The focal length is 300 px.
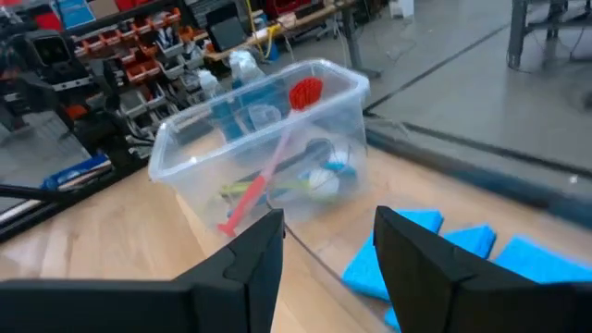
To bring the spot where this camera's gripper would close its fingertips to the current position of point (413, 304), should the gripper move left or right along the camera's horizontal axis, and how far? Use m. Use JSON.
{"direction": "right", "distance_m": 0.019}

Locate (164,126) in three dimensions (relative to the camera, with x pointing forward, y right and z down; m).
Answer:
(0.416, -0.186, -0.059)

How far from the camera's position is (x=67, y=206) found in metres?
0.654

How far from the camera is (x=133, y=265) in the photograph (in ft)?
1.397

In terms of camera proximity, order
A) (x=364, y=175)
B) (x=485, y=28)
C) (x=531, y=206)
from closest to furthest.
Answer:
(x=531, y=206) < (x=364, y=175) < (x=485, y=28)

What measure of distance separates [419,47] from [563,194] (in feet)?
11.677

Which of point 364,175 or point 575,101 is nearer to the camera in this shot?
point 364,175

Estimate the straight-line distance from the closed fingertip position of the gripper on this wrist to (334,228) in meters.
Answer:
0.266

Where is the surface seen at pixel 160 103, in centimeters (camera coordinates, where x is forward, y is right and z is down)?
(215.8, -99.1, -47.2)

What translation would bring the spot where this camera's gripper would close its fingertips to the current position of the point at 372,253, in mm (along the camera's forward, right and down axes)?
(185, 63, 66)

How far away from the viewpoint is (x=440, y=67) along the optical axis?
2736 mm

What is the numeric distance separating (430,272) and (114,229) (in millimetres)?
582

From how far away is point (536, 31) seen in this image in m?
2.457

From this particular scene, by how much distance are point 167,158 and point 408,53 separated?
11.485 ft

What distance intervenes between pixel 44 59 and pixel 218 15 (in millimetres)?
1930

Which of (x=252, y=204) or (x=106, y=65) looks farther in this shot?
(x=106, y=65)

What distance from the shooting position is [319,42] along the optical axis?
174.24 inches

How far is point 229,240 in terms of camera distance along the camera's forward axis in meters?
0.392

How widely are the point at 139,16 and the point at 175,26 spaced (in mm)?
226

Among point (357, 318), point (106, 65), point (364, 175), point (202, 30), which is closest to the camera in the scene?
point (357, 318)

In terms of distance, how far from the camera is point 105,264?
17.71 inches

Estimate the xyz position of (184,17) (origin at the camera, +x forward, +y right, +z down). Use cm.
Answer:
(214.9, -81.5, -109.4)

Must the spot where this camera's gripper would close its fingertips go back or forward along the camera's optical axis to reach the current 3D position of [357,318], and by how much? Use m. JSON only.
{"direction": "forward", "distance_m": 0.161}

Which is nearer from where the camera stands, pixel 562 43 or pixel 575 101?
pixel 575 101

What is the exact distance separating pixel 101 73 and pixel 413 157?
0.510m

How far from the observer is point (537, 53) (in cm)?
239.3

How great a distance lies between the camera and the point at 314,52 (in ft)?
13.396
